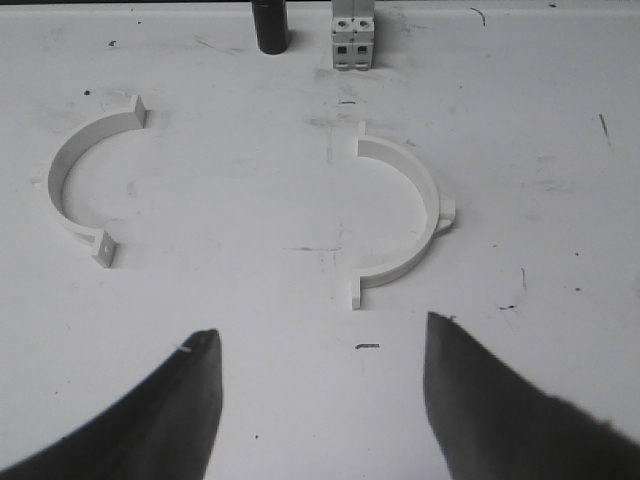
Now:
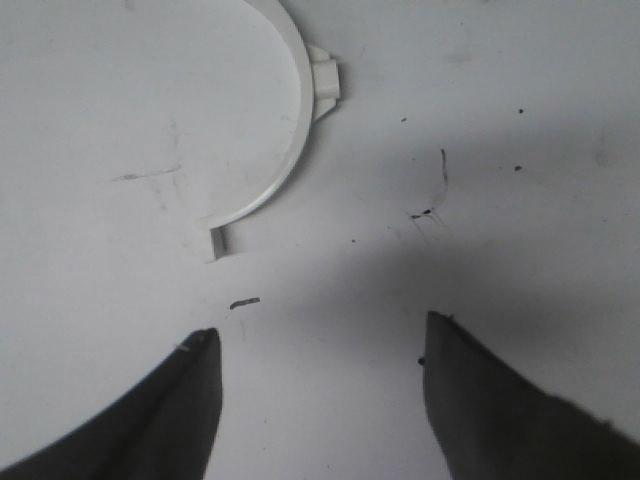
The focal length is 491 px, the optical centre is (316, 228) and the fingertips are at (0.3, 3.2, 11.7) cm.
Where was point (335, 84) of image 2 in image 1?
[453, 212]
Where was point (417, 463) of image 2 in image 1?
out of view
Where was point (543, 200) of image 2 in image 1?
[599, 314]
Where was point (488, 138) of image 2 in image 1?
[555, 266]
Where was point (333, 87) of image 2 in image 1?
[451, 213]
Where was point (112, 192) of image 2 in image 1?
[291, 256]
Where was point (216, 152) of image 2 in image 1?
[365, 243]
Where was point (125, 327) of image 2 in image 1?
[275, 347]
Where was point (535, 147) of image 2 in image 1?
[589, 278]
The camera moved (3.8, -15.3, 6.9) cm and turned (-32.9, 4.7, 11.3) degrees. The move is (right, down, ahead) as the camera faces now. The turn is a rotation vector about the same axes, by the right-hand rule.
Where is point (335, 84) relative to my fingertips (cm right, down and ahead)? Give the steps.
Same point in image 1: (453, 212)
Lens distortion: small
With the camera's turn undone = (453, 212) rotated by (32.9, -4.7, -11.3) degrees = (397, -138)
Shift in y = -138 - 84 = -222 px
Pixels from centre = -138 - 228 = -366 px
Depth = (focal length * move down - pixels from centre * move ahead) / shift = (491 * (-15.3) - (-366) * 6.9) / (-222) = (-7512.3 - (-2525.4)) / (-222) = -4986.9 / (-222) = 22.5 cm
Right of the camera = (x - centre x) * depth / focal length = (335 - 316) * 22.5 / 491 = 0.9 cm
Down from the camera = (y - centre y) * depth / focal length = (84 - 228) * 22.5 / 491 = -6.6 cm
Offset = (right, down, depth) - fingertips = (0.9, -6.6, 22.5) - (0.3, 3.2, 11.7) = (0.6, -9.8, 10.8) cm
Between the fingers? no
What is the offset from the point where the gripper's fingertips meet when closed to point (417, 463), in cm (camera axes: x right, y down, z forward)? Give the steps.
Same point in image 1: out of view, so can't triangulate
Depth by eye ~ 25.3 cm
Right of the camera ~ 5.1 cm
Down from the camera ~ 12.0 cm
Offset = (right, down, depth) - fingertips = (5.1, 12.0, 25.3) - (0.3, 3.2, 11.7) = (4.8, 8.8, 13.6) cm
Between the fingers? no
